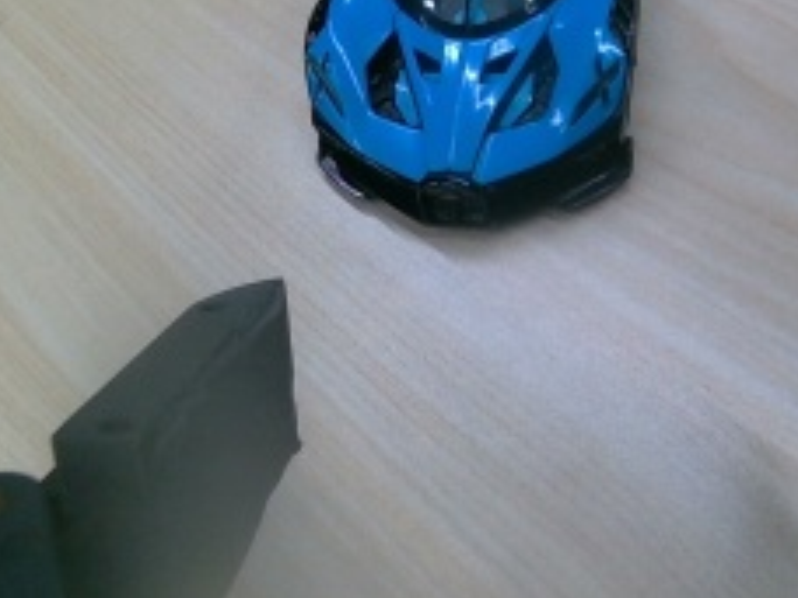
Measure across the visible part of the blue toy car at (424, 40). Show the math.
Physical size ≈ 6.5 cm
Edge pixels: (306, 40), (631, 40)
Apparent size = 631 - 306 = 325 px
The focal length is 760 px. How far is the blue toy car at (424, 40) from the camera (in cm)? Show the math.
Distance = focal length * physical size / apparent size = 760 * 6.5 / 325 = 15.2 cm
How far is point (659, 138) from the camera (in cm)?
16.3
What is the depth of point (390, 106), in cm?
15.3
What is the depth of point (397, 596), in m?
0.13
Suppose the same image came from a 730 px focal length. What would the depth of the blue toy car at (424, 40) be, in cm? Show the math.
Distance = focal length * physical size / apparent size = 730 * 6.5 / 325 = 14.6 cm
